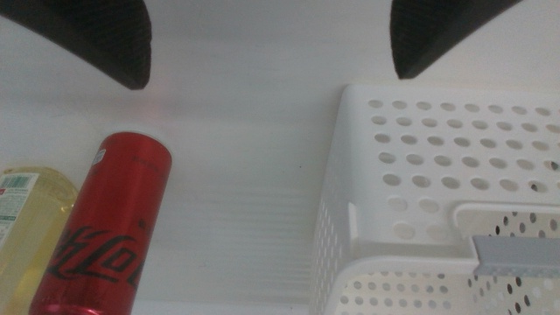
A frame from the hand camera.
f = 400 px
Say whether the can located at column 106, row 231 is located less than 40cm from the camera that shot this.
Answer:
yes
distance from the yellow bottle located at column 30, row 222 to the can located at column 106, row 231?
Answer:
12.1cm
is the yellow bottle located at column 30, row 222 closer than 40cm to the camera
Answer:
yes
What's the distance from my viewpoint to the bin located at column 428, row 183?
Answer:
20.7cm
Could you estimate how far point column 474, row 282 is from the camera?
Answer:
39.9cm
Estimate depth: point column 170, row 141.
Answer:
32.4cm
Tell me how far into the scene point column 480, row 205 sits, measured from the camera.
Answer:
19.6cm
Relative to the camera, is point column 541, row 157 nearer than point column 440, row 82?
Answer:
yes
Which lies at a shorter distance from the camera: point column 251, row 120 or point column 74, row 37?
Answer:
point column 74, row 37
